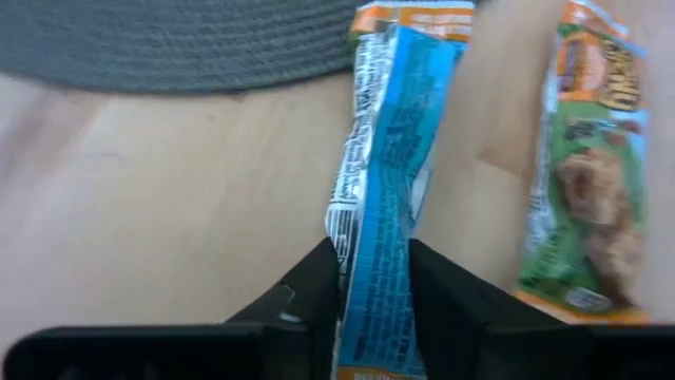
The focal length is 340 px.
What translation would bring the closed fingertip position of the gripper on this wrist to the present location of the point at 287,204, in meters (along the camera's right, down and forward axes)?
(-0.028, -0.016, 0.005)

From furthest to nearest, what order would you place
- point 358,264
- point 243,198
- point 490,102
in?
1. point 490,102
2. point 243,198
3. point 358,264

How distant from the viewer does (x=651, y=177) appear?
5.26 inches

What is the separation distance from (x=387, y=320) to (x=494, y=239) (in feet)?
0.18

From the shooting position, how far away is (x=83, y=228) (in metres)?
0.10

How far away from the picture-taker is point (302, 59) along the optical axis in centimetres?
13.0

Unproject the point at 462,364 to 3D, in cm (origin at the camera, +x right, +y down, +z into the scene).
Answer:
(2.3, 3.3, 6.5)

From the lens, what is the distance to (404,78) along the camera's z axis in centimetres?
10.6

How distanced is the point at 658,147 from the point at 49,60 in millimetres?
235

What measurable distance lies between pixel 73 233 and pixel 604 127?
0.582ft

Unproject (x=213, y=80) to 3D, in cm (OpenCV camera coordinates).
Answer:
(-4.6, -4.1, 12.4)

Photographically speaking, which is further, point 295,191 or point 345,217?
point 295,191

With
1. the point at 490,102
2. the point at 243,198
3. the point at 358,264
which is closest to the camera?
the point at 358,264

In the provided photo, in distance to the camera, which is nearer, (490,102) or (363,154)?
(363,154)

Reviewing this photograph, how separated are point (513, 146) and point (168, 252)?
0.419ft

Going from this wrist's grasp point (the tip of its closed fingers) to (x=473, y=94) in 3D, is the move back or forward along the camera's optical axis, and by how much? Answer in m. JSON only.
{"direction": "forward", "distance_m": 0.026}

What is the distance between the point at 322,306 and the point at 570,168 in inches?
3.71

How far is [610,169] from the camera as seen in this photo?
0.352 ft

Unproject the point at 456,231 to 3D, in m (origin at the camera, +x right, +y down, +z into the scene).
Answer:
(0.040, 0.013, 0.118)

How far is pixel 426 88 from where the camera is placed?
0.352ft

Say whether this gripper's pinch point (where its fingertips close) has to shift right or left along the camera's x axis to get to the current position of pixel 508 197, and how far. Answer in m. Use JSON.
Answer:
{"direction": "right", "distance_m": 0.051}

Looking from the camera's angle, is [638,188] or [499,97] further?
[499,97]

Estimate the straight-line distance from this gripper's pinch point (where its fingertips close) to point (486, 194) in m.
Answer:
0.05

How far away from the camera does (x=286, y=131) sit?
0.400 feet

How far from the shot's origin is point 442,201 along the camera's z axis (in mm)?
121

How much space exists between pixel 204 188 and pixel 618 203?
0.428 feet

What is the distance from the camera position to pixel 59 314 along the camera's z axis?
0.321 feet
